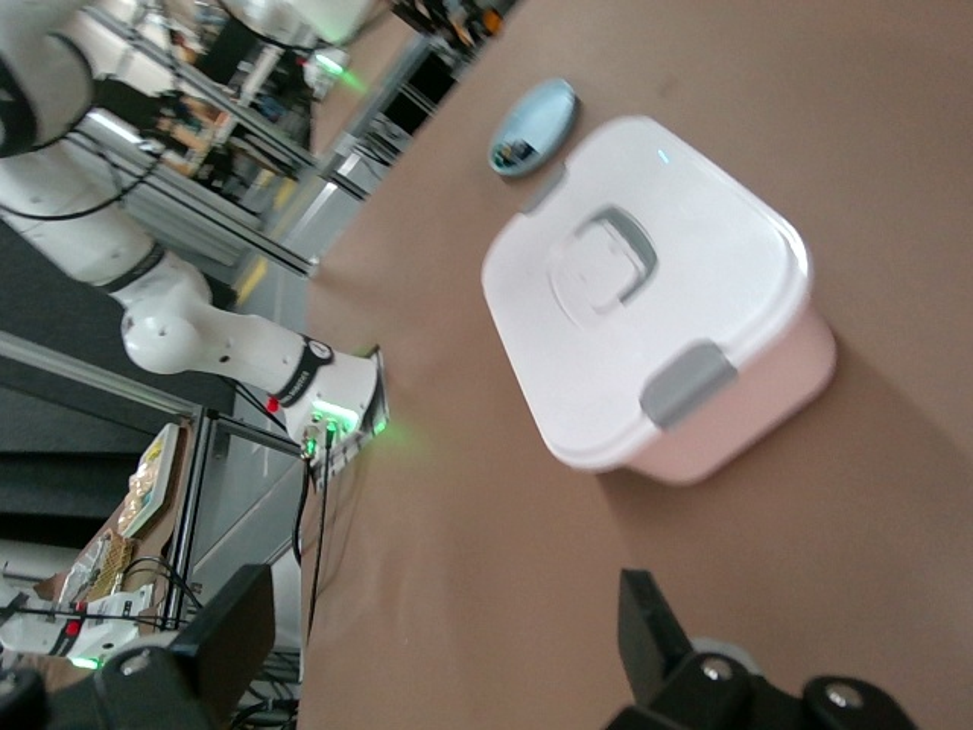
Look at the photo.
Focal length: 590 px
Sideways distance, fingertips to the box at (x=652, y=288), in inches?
right by 5.6
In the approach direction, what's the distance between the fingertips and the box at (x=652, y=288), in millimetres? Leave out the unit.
310
